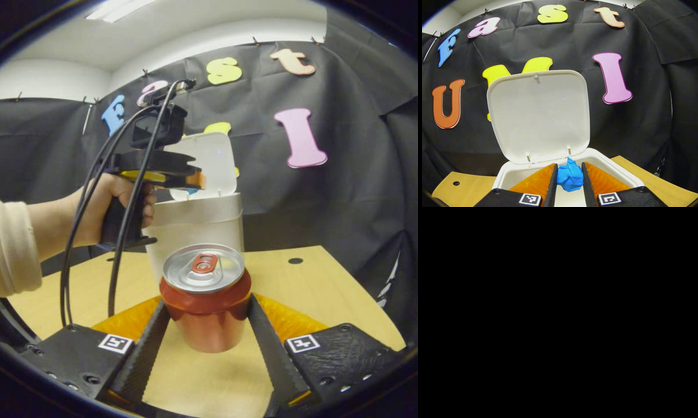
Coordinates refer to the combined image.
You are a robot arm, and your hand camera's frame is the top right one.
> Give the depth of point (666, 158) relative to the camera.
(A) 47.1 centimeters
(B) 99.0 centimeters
(A) 47.1 centimeters
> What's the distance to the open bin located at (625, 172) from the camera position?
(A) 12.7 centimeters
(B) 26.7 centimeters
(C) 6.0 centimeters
(A) 12.7 centimeters
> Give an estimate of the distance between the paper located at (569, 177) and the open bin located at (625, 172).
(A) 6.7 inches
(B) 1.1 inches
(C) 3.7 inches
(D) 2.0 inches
(C) 3.7 inches
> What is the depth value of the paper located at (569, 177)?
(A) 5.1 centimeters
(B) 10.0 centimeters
(B) 10.0 centimeters
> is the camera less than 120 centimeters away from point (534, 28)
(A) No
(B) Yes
(B) Yes
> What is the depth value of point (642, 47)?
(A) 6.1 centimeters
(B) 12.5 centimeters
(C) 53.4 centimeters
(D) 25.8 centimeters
(C) 53.4 centimeters
